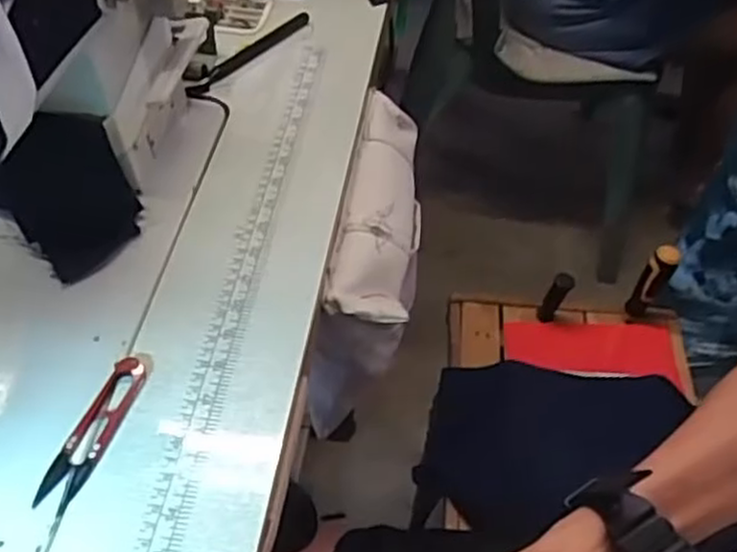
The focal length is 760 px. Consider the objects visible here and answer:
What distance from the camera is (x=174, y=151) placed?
627 millimetres

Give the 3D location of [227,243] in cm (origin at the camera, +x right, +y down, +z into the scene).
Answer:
(-10.6, -2.5, 57.3)

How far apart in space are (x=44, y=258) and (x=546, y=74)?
0.93m

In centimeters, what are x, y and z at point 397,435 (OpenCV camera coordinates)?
(5.1, 27.6, 131.7)

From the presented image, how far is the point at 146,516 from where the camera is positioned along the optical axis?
1.427ft

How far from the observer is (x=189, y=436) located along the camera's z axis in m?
0.47

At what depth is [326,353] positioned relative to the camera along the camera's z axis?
2.089 ft

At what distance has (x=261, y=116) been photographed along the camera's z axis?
2.202ft

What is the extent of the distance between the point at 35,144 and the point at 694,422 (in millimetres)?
460

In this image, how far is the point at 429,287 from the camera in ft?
4.93

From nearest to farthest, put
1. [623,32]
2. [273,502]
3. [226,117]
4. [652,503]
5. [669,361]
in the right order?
[652,503]
[273,502]
[226,117]
[669,361]
[623,32]

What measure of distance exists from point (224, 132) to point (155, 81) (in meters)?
0.09

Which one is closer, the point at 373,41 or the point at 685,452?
the point at 685,452

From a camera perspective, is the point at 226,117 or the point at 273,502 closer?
the point at 273,502

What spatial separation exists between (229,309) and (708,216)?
32.88 inches

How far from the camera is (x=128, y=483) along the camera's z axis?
447 millimetres

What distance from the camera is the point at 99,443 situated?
46.0 cm

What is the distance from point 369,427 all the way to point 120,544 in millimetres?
908

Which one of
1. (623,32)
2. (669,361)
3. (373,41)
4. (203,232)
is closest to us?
(203,232)

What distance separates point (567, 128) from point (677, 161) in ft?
0.87

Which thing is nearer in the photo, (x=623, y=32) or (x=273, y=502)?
(x=273, y=502)

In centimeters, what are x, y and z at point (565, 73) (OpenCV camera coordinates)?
(32.3, -33.2, 124.5)

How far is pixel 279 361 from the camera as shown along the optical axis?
1.664 feet
